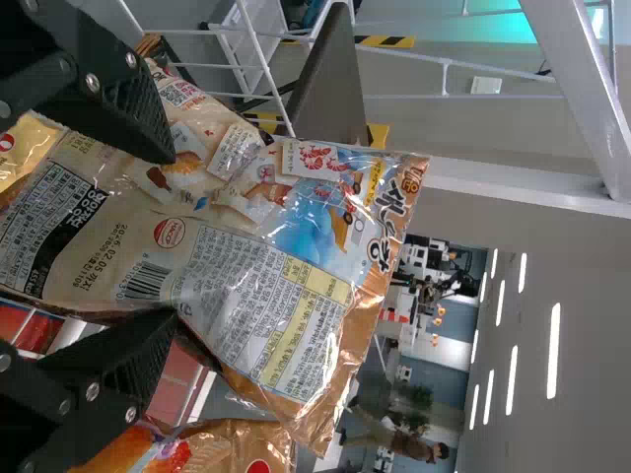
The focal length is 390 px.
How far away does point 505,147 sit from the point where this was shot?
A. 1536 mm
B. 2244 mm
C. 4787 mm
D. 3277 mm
A
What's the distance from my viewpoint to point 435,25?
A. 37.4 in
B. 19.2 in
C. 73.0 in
C
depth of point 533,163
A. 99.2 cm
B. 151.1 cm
B
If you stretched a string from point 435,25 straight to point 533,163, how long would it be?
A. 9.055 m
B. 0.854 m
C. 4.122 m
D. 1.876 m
B
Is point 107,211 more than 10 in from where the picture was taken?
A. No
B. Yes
A
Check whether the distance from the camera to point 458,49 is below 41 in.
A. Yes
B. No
B
